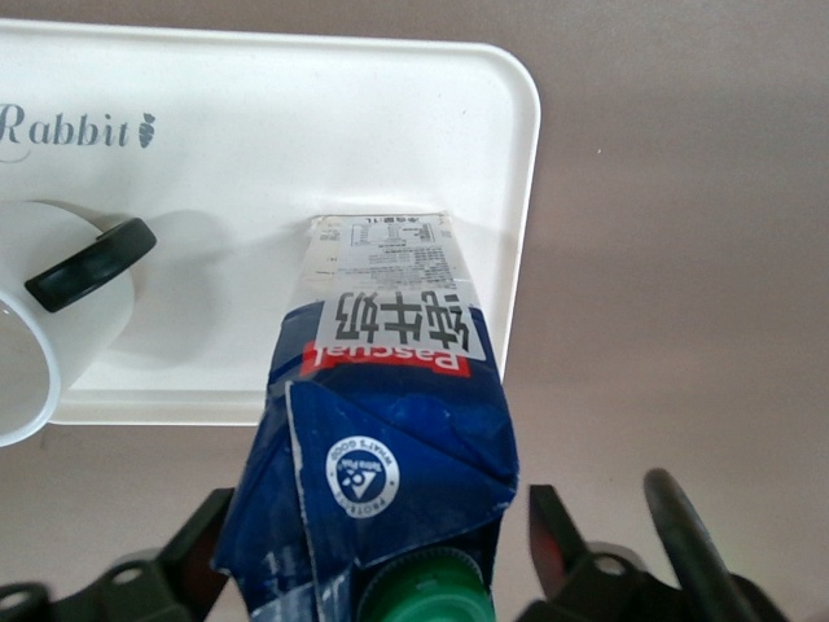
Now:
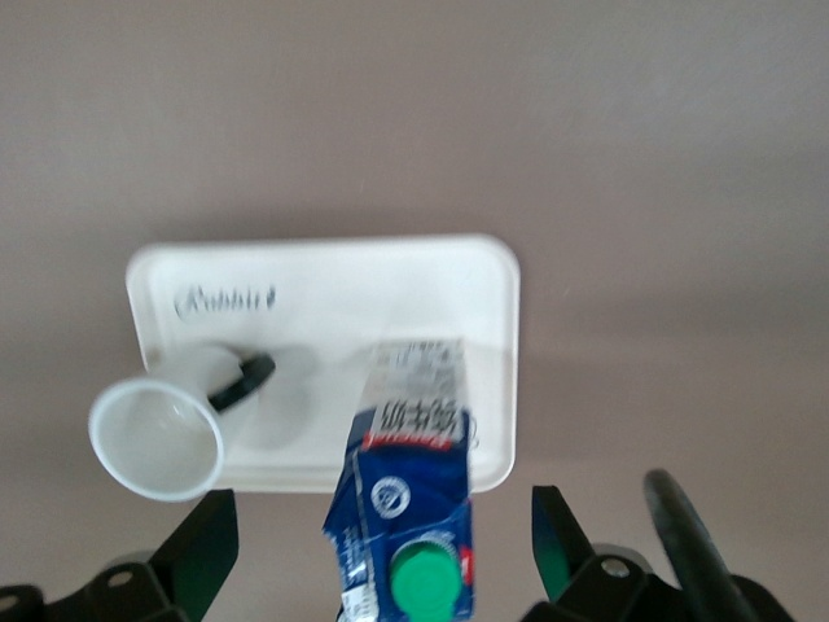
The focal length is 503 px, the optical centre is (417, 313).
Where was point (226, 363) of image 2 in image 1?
[68, 233]
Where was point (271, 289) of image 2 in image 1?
[146, 115]
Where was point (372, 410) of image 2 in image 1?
[317, 305]
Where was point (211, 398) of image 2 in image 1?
[30, 283]
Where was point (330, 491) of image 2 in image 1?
[248, 424]
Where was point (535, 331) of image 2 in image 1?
[549, 207]
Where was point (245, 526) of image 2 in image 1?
[127, 469]
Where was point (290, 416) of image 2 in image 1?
[186, 320]
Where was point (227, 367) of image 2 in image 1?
[69, 238]
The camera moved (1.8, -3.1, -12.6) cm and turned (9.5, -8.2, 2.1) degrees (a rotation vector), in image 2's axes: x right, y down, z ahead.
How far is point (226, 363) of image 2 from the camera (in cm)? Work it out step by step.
In image 1: (68, 233)
Lens distortion: small
With the camera's turn undone = (68, 233) rotated by (-9.5, 8.2, -2.1) degrees = (167, 331)
Disparity in x = 167 − 226 = -59 px
Pixels from centre = 167 − 417 = -250 px
Depth = (focal length × move right − pixels from centre × move ahead) ÷ disparity = (503 × 1.8 − (-250) × (-12.6)) ÷ (-59) = (905.4 − 3150) ÷ (-59) = -2244.6 ÷ (-59) = 38.0 cm
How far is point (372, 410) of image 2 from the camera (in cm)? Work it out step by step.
In image 1: (317, 305)
Lens distortion: small
With the camera's turn undone = (317, 305) rotated by (-9.5, 8.2, -2.1) degrees = (391, 391)
Disparity in x = 391 − 372 = 19 px
Pixels from centre = 391 − 417 = -26 px
Depth = (focal length × move right − pixels from centre × move ahead) ÷ disparity = (503 × 1.8 − (-26) × (-12.6)) ÷ 19 = (905.4 − 327.6) ÷ 19 = 577.8 ÷ 19 = 30.4 cm
